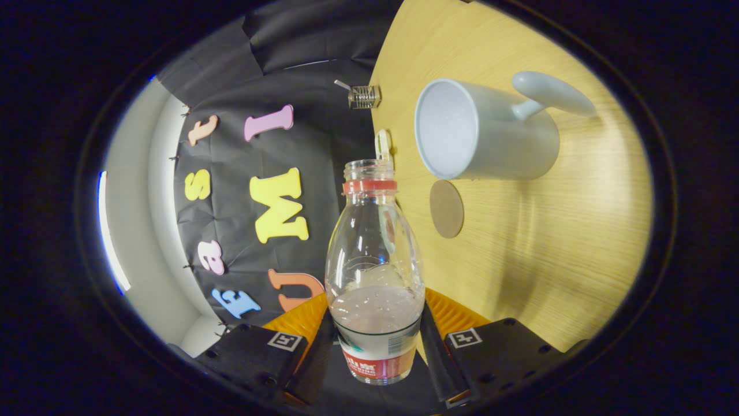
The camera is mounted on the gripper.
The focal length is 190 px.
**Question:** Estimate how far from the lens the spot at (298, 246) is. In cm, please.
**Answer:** 77.9 centimetres.

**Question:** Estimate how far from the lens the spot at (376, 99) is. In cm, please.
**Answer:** 46.6 centimetres.

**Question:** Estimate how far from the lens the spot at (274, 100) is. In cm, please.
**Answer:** 66.4 centimetres.

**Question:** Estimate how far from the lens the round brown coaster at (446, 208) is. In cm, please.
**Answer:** 25.6 centimetres.

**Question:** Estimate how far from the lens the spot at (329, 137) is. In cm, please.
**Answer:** 74.0 centimetres.

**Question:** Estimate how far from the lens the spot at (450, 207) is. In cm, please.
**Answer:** 24.5 centimetres.

